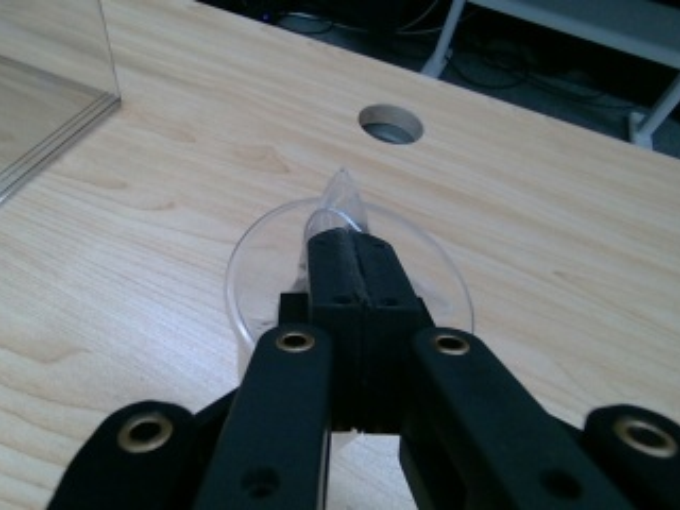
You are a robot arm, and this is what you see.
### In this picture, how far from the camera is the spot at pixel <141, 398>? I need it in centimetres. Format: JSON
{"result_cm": 19.2}

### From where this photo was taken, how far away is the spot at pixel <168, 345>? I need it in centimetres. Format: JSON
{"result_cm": 20.9}

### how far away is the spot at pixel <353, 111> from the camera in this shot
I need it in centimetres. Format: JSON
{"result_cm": 35.4}

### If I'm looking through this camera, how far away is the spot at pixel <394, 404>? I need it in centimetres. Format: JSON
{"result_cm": 8.2}

